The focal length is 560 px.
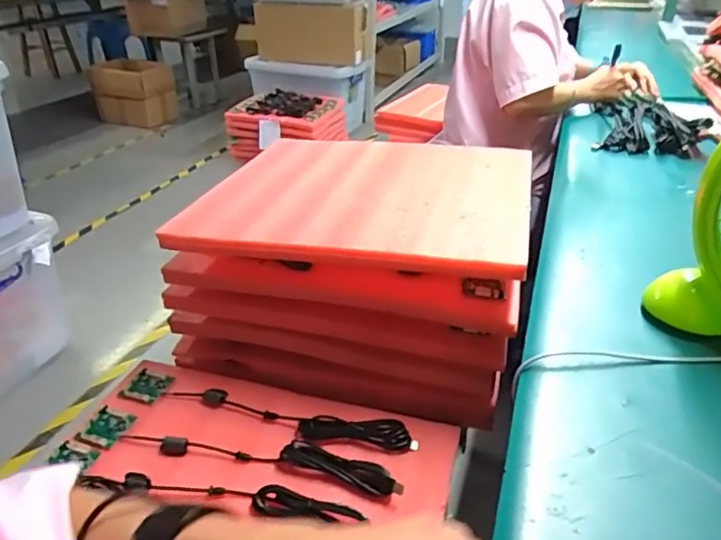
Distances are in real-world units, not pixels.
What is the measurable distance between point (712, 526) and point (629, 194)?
1.856ft

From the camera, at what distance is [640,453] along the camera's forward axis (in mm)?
411

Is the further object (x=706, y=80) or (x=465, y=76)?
(x=706, y=80)

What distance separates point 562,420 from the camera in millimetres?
439

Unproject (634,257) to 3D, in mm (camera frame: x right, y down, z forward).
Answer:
(408, -18, 811)

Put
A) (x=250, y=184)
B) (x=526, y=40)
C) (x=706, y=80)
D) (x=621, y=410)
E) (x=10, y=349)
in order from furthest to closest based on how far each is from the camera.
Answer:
(x=10, y=349), (x=706, y=80), (x=526, y=40), (x=250, y=184), (x=621, y=410)

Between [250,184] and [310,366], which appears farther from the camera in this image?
[250,184]

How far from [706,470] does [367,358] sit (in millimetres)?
462

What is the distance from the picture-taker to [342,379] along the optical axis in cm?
81.2

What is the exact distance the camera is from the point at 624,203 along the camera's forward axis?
2.641 feet

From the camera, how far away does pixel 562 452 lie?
410mm

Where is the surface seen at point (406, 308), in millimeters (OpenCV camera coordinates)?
(63, 52, 750)

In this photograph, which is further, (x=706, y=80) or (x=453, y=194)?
(x=706, y=80)

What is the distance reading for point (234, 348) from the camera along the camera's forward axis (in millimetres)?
850

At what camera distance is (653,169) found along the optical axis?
0.94 m

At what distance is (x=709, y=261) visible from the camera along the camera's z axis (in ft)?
1.69

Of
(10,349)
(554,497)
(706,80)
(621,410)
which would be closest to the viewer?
(554,497)

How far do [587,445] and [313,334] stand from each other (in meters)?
0.45

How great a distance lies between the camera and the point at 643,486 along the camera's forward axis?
1.267 feet

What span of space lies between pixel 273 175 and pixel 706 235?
0.70 metres

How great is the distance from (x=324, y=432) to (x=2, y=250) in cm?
104.2

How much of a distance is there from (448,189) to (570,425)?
1.611 ft

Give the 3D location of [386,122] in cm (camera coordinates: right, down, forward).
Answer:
(8.7, -49.0, 184.2)
